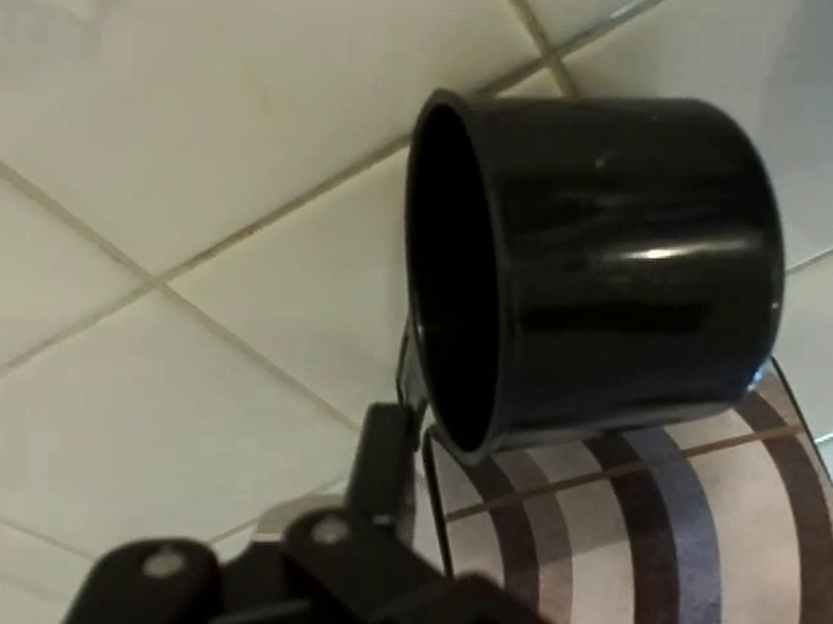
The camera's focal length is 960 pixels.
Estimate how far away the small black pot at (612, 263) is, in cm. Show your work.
Real span ≈ 6.5 cm
Edges: (595, 100), (595, 432)
Apparent span = 432 − 100 = 332 px
Depth = focal length × real span / apparent span = 960 × 6.5 / 332 = 18.8 cm
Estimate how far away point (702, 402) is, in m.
0.20
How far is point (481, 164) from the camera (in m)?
0.17
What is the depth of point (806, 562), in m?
0.26
